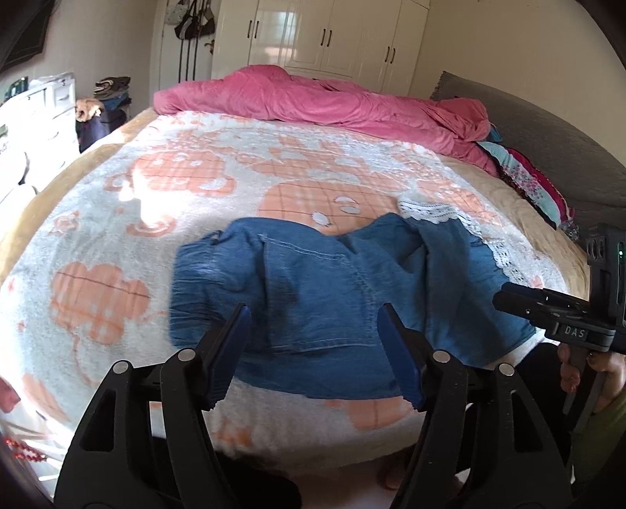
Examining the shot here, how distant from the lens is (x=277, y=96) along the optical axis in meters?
0.723

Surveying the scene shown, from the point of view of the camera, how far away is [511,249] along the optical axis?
0.382 m

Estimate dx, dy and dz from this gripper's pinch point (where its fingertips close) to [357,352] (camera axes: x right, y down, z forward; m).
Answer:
(0.038, 0.051, 0.056)

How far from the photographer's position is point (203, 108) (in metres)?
0.687

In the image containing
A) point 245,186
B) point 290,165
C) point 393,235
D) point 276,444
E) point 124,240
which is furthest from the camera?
point 290,165

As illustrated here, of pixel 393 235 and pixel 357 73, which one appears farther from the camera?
pixel 357 73

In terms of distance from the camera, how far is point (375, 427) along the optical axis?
0.161 m

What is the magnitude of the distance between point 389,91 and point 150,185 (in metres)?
3.061

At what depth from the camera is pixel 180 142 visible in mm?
480

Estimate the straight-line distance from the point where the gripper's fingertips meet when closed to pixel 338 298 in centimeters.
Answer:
8.8

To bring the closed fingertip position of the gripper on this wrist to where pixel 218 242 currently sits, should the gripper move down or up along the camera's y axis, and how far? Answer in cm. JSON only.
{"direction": "up", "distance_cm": 4.0}

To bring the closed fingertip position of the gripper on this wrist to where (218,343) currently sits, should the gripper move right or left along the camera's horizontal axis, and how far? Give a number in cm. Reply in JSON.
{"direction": "left", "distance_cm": 3.4}

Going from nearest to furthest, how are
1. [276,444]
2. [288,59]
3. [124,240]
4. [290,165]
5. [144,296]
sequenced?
[276,444]
[144,296]
[124,240]
[290,165]
[288,59]

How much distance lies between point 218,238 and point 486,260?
395 mm

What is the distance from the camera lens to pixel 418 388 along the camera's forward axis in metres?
0.063

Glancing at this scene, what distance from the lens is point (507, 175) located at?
0.886 m

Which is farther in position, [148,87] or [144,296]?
[148,87]

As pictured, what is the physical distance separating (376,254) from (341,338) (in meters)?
0.105

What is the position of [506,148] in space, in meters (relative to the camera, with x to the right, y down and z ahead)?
(1.066, -0.553, 0.918)

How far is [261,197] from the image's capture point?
349mm

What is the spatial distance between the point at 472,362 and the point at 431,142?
0.943m

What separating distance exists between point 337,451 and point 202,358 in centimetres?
15.8

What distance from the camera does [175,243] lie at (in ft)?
0.814

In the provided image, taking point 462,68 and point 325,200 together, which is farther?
point 462,68

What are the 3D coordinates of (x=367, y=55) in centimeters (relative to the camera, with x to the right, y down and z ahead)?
(62.8, -223.8, 206.8)

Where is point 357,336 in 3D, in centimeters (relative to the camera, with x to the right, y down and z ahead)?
(3.9, 7.6, 19.8)

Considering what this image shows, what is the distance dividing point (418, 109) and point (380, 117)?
35.7 centimetres
